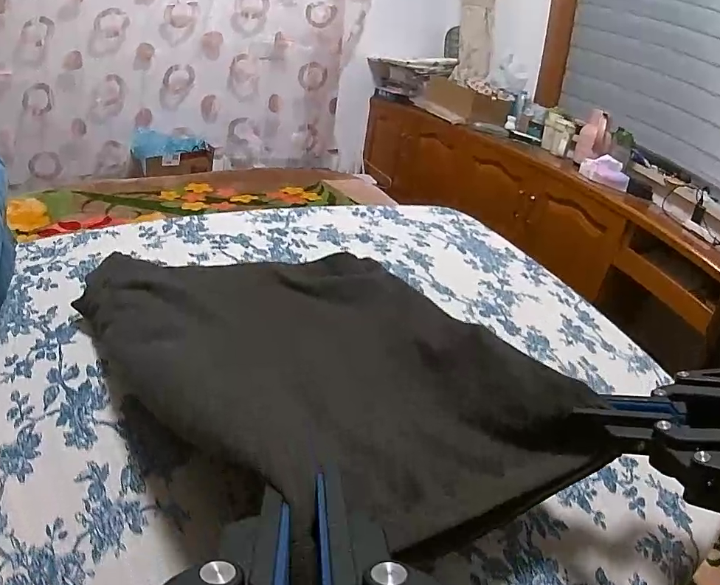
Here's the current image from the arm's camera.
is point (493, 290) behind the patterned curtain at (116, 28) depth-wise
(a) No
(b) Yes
a
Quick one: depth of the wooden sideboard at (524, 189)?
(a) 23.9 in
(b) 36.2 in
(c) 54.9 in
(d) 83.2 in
c
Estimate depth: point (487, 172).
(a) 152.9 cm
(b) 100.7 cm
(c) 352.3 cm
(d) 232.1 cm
a
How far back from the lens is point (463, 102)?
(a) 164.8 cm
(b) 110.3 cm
a
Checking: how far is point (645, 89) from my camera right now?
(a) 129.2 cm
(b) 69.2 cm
a
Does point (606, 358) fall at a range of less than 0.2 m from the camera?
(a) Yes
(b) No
b
